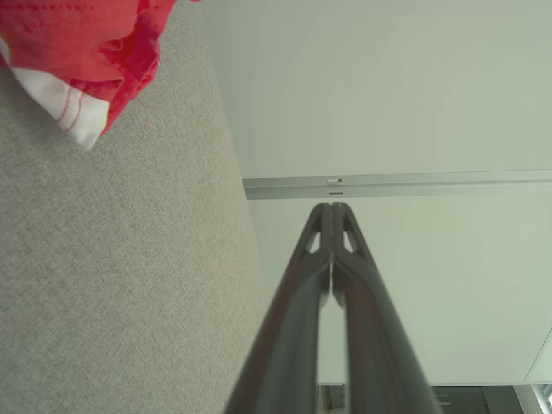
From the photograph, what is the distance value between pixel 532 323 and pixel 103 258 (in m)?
1.255

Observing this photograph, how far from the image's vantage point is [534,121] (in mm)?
589

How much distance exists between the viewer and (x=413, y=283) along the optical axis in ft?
3.072

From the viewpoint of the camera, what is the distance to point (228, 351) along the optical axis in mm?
373

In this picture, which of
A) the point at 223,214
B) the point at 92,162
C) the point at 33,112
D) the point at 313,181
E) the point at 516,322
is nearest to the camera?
the point at 33,112

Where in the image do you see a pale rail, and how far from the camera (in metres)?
(487, 181), 0.692 metres

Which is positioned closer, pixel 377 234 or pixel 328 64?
pixel 328 64

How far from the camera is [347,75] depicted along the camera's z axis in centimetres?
63.2

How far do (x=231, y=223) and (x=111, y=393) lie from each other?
0.215 meters

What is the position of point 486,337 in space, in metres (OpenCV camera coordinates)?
(0.730, 0.456, 0.997)

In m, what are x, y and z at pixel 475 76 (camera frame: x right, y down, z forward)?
(0.405, -0.267, 0.572)

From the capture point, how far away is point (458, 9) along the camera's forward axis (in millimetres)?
516

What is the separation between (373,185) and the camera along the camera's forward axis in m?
0.767

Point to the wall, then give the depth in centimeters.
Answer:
[424, 70], 59.0 centimeters

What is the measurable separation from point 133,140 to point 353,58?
20.86 inches

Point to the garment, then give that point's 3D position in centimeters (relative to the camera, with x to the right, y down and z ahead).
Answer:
[70,25], at (-6.4, -5.7, 10.1)

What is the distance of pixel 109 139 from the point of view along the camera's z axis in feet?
0.668

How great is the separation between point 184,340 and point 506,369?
133.1cm

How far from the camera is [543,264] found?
79.3cm

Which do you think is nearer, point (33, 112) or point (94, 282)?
point (33, 112)
